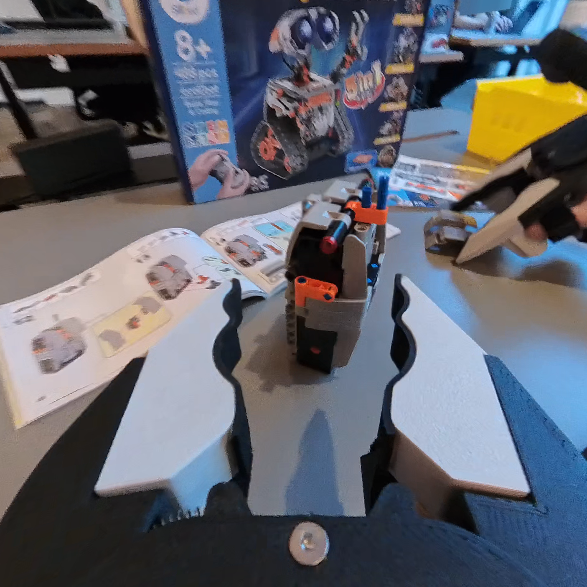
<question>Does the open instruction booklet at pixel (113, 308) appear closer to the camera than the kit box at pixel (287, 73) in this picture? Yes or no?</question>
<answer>yes</answer>
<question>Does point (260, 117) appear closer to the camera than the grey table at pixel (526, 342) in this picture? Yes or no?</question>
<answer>no</answer>
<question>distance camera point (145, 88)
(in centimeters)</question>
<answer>Estimated at 194.8 cm.</answer>
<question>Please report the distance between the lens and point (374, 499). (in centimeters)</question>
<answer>Point (374, 499) sits about 16.7 cm away.</answer>
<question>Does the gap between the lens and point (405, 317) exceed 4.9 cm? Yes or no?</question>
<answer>yes</answer>
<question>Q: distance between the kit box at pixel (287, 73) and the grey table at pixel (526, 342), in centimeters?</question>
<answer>Somewhere around 36.2 cm.</answer>
